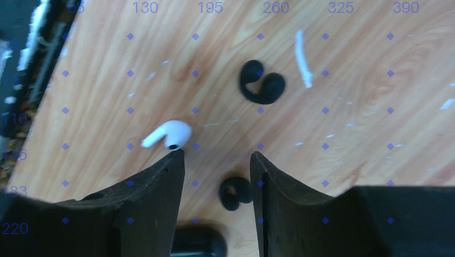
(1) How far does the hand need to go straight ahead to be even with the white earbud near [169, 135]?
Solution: Approximately 0.6 centimeters.
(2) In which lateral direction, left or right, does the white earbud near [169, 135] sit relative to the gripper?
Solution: The answer is left.
